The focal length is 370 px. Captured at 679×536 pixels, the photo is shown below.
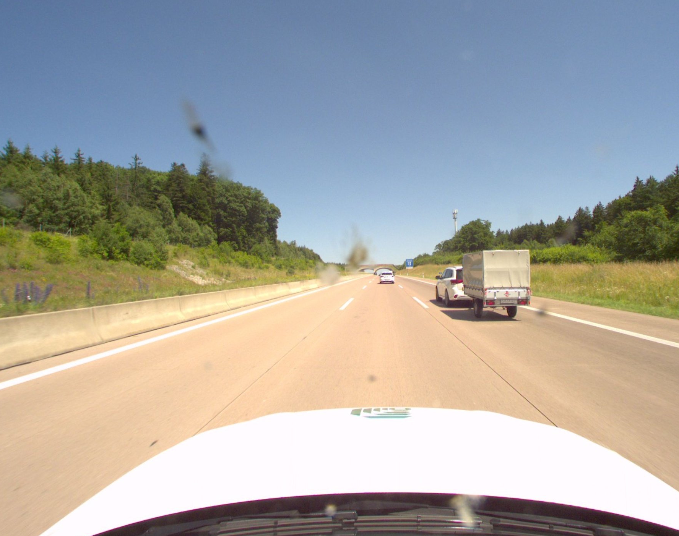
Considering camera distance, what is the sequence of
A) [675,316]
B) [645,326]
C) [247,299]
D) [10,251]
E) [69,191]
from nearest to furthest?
[645,326] → [675,316] → [247,299] → [10,251] → [69,191]

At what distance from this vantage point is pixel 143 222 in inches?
3304

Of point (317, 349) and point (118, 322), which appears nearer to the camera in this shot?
point (317, 349)

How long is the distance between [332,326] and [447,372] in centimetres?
524

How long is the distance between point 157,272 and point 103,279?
13464 mm

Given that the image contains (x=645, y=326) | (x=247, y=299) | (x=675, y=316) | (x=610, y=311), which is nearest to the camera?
(x=645, y=326)

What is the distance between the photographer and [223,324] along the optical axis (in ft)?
37.3

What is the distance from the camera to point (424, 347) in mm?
7133

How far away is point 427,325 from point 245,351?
16.2 feet

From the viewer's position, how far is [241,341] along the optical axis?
8457 millimetres

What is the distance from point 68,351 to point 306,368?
521 cm

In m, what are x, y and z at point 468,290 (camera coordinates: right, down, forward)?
(4.72, 0.79, 12.97)

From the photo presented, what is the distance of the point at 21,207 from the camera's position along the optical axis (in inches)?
2212

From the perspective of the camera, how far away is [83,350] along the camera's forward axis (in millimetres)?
8141

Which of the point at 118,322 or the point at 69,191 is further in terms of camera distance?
the point at 69,191

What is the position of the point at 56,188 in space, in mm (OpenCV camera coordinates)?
(-42820, -12006, 61615)

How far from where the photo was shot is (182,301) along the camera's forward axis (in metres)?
12.6

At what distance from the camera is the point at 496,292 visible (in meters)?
9.18

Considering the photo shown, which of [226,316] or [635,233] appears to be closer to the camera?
[226,316]

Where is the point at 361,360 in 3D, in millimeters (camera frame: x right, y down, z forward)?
(412, 1545, 6305)

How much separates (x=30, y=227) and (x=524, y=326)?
217 feet

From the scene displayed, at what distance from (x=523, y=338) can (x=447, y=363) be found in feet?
9.30

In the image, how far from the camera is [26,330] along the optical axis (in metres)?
7.34
